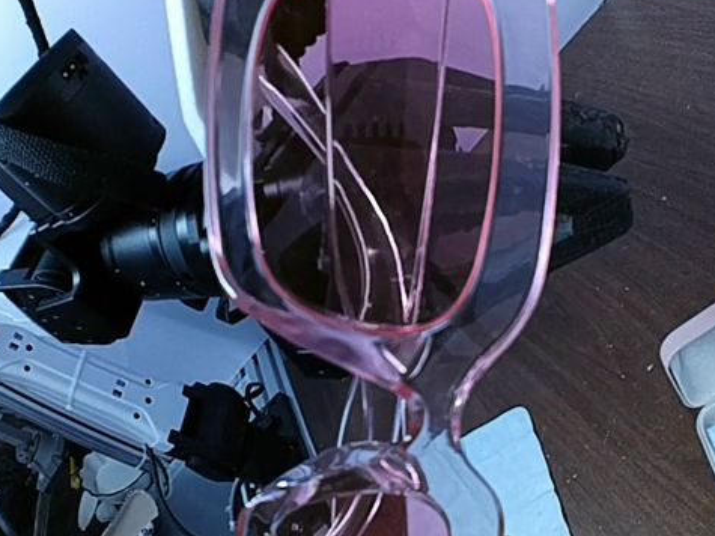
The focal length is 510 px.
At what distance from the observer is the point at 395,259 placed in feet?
0.22

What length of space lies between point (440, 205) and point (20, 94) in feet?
0.49

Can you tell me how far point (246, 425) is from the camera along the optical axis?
494 mm

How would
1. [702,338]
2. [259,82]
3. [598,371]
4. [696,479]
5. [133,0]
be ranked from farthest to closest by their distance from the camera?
[133,0]
[598,371]
[696,479]
[702,338]
[259,82]

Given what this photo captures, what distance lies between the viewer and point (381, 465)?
7.1 cm

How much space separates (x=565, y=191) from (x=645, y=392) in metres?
0.27

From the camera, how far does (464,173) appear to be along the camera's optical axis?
0.215 feet

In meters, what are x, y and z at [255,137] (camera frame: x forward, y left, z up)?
(0.065, 0.014, 0.017)

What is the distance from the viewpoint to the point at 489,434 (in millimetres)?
387

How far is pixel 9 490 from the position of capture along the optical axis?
288.3cm

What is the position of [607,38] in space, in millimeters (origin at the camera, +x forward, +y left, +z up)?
(537, -307, 287)

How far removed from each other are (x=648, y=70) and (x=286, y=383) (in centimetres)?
56.8

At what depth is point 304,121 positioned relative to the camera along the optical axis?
0.216 feet

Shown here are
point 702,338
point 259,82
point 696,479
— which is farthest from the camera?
point 696,479

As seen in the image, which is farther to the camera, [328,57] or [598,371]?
[598,371]

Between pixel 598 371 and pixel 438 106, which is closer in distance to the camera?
pixel 438 106

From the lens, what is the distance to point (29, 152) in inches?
5.68

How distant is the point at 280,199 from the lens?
0.220ft

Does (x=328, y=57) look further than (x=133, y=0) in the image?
No

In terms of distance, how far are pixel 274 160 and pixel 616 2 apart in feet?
2.29

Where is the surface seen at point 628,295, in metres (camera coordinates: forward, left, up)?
(0.361, -0.212, -0.020)

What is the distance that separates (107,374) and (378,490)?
0.42m

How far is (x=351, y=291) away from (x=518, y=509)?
335mm
